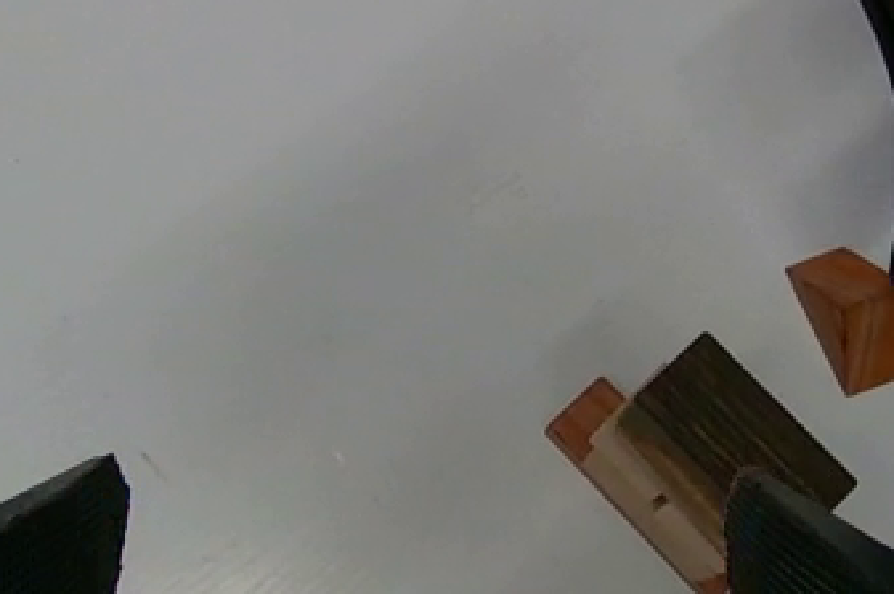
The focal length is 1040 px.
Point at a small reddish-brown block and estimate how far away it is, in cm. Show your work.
Pixel: (850, 298)
Edge pixels: (829, 252), (891, 381)
Size in pixels = sqrt((891 - 829)^2 + (381 - 252)^2) = 143 px
Real size ≈ 5.8 cm
Distance = focal length * real size / size in pixels = 1040 * 5.8 / 143 = 42.2 cm
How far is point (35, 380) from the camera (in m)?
0.40
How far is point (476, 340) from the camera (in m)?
0.42
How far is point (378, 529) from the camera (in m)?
0.39
